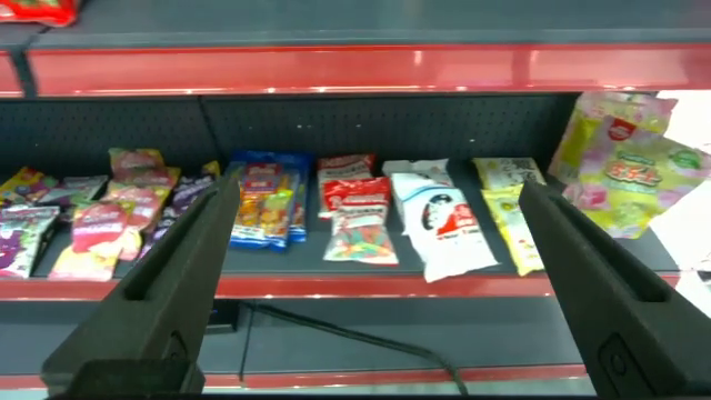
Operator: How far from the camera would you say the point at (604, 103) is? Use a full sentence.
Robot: The range from the camera to the point at (604, 103) is 63.8 centimetres.
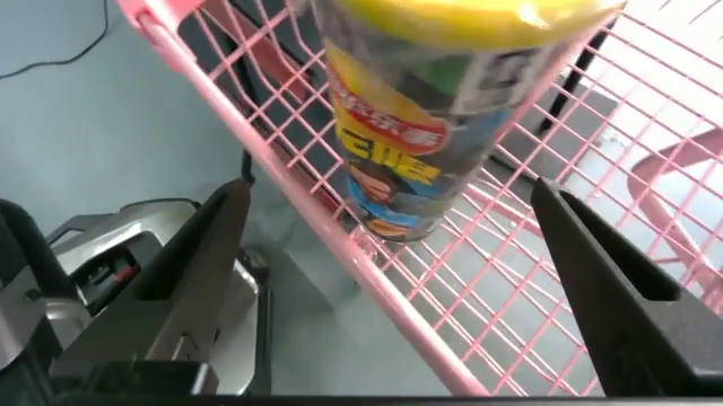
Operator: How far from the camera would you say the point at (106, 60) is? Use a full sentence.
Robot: The range from the camera to the point at (106, 60) is 113.5 centimetres.
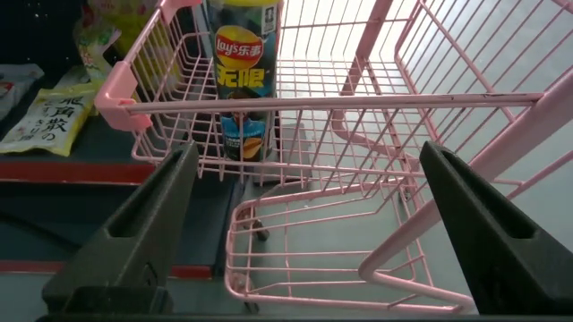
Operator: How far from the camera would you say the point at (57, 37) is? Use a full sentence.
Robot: The range from the camera to the point at (57, 37) is 62.4 centimetres.
